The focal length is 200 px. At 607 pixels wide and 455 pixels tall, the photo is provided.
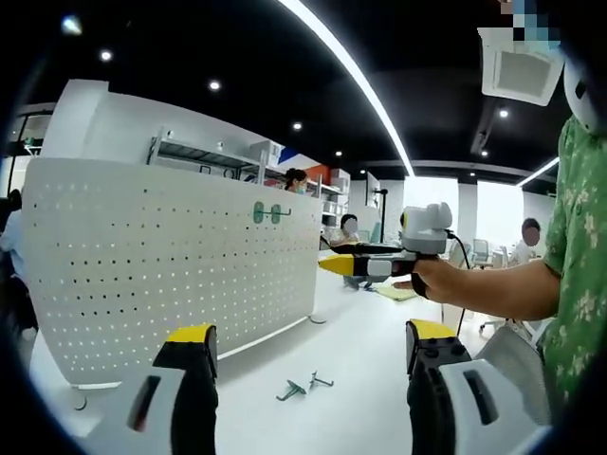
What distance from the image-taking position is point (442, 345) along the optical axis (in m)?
0.07

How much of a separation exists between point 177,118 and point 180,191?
9.294 ft

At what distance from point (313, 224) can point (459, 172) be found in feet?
19.46

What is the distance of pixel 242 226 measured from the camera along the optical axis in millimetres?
375

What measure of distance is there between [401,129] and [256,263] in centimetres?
385.6

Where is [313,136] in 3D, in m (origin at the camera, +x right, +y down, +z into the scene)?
(0.109, -2.026, 3.886)

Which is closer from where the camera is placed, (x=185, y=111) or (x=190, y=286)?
(x=190, y=286)

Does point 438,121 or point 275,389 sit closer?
point 275,389

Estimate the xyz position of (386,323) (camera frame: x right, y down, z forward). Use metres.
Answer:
(0.252, 0.295, 0.565)

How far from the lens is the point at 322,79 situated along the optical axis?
207.2 cm

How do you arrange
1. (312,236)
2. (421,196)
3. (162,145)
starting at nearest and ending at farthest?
(312,236), (162,145), (421,196)

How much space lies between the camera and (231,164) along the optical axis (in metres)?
2.68

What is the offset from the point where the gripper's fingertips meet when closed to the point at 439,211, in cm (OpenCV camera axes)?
(18.0, -7.8, 10.4)

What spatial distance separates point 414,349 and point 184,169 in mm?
2950

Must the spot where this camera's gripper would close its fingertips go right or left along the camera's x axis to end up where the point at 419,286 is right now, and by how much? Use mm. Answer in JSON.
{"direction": "right", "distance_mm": 180}

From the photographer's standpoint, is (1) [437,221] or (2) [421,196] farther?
(2) [421,196]

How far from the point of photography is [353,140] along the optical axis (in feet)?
13.12

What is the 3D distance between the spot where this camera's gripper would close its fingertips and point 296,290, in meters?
0.43

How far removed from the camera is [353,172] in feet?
18.32

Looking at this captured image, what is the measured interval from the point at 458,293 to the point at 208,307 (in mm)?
418

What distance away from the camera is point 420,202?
504.4cm

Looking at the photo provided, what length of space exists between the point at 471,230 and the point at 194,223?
6.28 meters

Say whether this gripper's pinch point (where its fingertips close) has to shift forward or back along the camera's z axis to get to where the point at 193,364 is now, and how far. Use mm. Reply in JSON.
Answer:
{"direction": "back", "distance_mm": 63}

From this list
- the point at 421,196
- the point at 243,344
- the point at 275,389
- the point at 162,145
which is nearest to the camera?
the point at 275,389

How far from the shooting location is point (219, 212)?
0.33m

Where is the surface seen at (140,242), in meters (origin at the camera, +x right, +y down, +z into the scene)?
(-0.246, 0.015, 0.218)

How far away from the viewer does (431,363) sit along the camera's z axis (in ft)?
0.19
